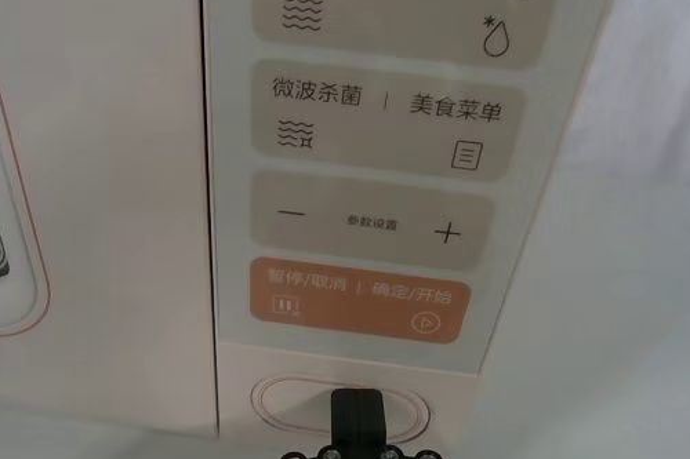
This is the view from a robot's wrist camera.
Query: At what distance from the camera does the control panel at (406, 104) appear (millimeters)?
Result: About 116 mm from the camera.
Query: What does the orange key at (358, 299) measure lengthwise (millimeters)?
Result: That's around 58 mm.
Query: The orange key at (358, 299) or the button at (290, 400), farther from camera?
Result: The button is further.
